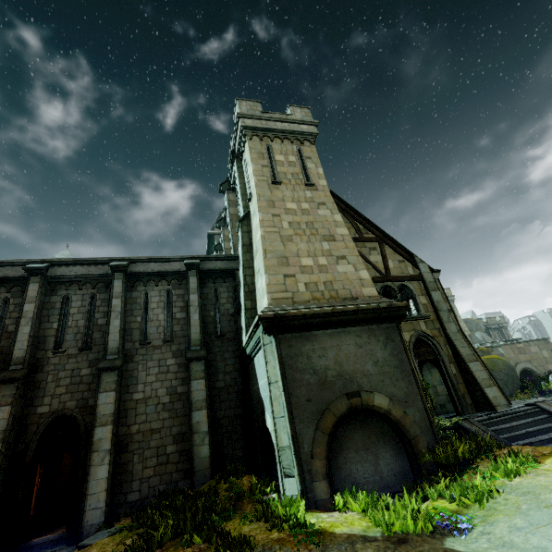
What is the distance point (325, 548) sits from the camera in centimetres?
509

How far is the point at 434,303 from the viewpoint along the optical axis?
47.7 feet

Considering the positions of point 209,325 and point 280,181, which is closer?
point 280,181

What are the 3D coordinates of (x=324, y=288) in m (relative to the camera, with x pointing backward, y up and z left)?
(-10.69, -0.45, -1.75)

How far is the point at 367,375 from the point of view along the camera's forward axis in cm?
906

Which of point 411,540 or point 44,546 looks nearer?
point 411,540

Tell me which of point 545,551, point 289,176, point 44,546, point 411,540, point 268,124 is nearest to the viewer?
point 545,551

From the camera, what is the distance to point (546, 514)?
194 inches

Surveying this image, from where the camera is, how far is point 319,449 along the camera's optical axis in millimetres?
7792

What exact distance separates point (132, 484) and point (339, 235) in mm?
11901

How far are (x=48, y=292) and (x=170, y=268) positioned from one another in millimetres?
5122

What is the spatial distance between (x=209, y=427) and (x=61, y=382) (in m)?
6.02

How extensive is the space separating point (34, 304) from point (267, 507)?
11799 millimetres

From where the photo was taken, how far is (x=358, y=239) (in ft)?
51.0

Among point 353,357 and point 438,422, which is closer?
point 353,357

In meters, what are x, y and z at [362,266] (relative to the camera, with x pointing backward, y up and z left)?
(-11.65, 0.39, -3.44)

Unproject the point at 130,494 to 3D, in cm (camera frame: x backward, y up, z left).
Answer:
(-1021, -745, 496)

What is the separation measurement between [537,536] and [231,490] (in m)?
7.00

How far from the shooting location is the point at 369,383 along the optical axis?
8.97 metres

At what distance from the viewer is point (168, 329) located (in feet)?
53.4

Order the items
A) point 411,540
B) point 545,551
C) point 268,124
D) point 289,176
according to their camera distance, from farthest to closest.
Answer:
point 268,124, point 289,176, point 411,540, point 545,551

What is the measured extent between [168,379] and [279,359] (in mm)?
6233

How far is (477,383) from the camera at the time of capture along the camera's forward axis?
12.5 metres
